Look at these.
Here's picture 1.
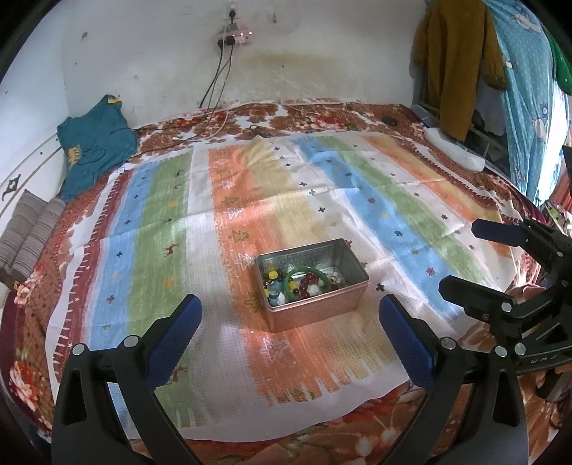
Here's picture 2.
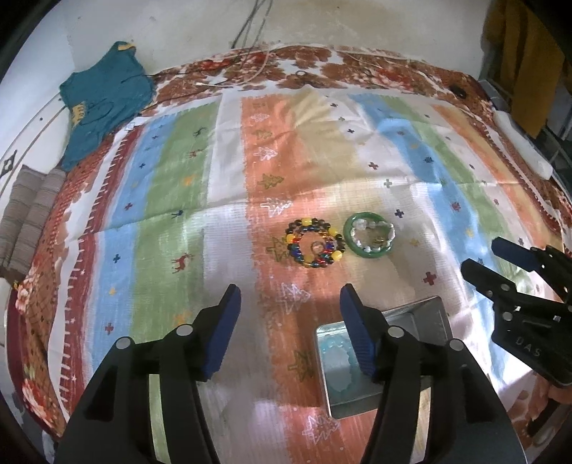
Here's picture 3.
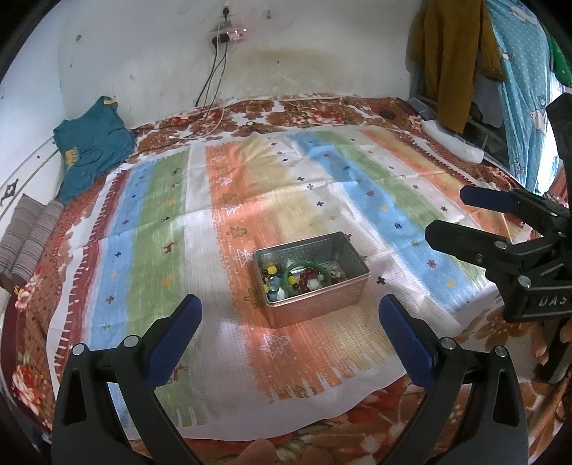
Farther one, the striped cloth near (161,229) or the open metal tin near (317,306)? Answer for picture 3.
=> The striped cloth is more distant.
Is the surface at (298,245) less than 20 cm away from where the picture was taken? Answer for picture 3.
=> no
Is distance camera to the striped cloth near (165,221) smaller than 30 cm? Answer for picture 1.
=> no
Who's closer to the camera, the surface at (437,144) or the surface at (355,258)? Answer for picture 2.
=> The surface at (355,258), I think.
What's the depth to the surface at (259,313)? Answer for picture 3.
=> The camera is 30.0 cm from the surface at (259,313).
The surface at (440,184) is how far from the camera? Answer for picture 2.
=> Estimated at 35.1 cm.
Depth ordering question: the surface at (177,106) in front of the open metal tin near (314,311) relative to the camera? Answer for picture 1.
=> no
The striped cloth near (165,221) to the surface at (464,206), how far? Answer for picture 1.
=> approx 85.7 cm
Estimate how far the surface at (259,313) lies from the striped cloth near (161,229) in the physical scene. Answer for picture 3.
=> Estimated: 27.8 cm.
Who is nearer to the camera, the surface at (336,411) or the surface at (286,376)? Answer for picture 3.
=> The surface at (336,411), I think.
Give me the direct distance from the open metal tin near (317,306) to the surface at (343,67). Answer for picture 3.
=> That's roughly 126.9 cm.
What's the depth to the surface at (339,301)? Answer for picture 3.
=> I'd estimate 29.1 cm.
